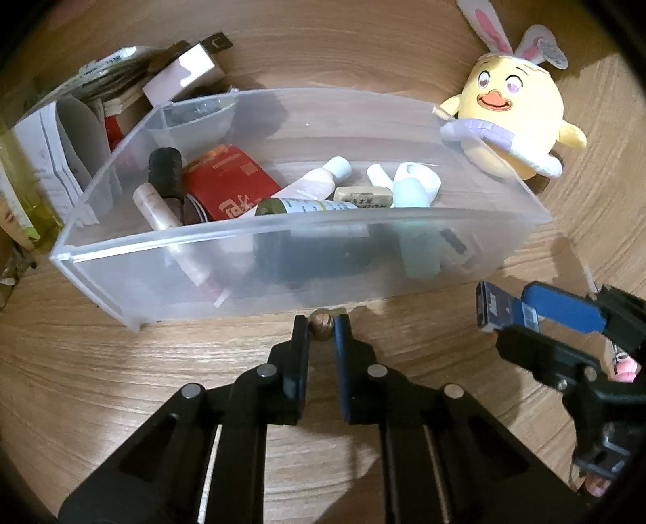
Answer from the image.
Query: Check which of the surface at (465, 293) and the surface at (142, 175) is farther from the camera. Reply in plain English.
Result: Checking the surface at (465, 293) against the surface at (142, 175), the farther from the camera turns out to be the surface at (465, 293).
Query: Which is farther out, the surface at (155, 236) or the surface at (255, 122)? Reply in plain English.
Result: Looking at the surface at (155, 236) and the surface at (255, 122), the one further back is the surface at (255, 122).
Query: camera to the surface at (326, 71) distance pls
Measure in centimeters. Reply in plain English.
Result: The surface at (326, 71) sits 24.3 cm from the camera.
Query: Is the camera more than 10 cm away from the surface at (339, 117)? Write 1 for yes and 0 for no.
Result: 1
